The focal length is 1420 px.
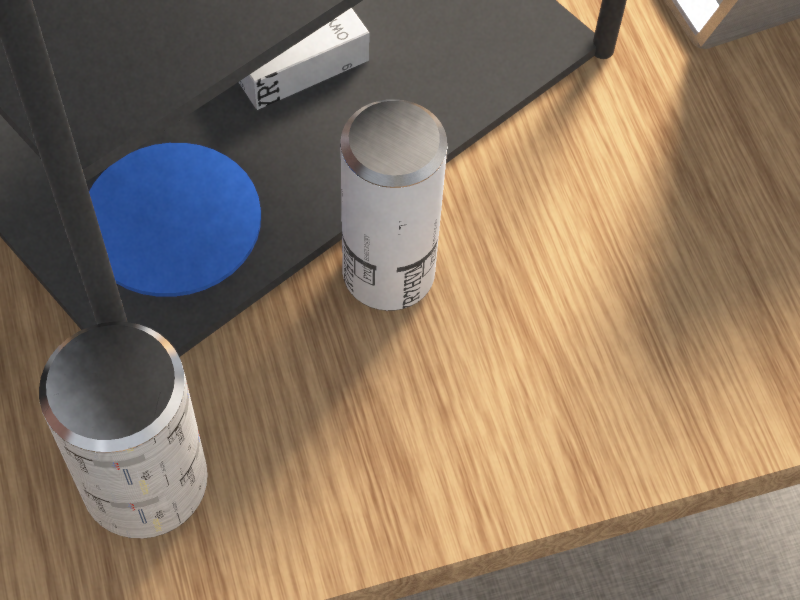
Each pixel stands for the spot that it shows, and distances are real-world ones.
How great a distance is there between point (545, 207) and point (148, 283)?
23.7 cm

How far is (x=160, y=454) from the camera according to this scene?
65.3 cm

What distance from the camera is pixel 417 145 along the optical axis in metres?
0.697

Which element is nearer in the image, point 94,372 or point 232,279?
point 94,372

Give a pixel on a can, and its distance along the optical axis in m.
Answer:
(391, 202), 0.701 m

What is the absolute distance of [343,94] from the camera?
0.866m

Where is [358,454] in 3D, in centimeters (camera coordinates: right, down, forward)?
(-2.2, 8.3, 76.1)

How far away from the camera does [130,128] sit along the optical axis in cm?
61.0

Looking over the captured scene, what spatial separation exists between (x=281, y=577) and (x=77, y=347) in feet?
0.548

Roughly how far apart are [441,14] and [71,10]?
316 millimetres

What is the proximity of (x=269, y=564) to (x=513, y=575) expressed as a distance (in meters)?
0.946

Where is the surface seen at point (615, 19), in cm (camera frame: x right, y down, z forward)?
(13.1, -17.1, 86.3)

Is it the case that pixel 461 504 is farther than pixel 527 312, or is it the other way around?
pixel 527 312

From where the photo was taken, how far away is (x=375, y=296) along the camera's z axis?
2.581 ft

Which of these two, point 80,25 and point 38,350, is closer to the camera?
point 80,25

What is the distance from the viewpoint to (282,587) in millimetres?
724

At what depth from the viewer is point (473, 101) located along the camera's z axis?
86.6 cm

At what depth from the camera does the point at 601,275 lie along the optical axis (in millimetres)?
819
